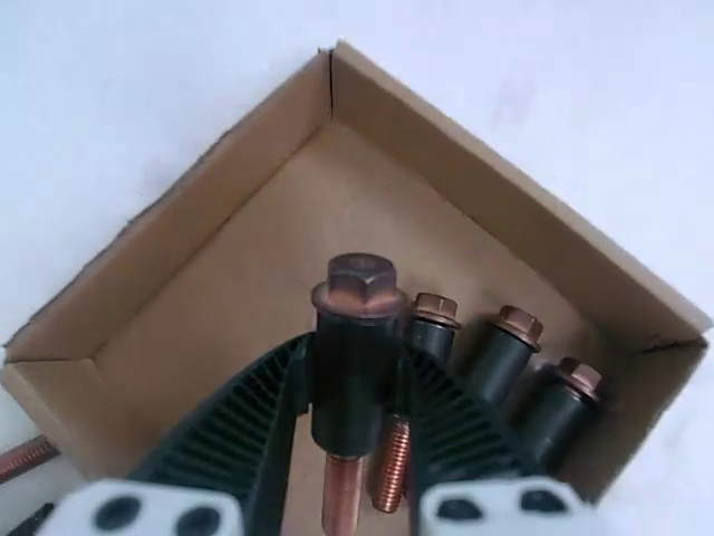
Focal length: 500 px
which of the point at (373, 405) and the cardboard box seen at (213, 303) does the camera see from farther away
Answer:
the cardboard box seen at (213, 303)
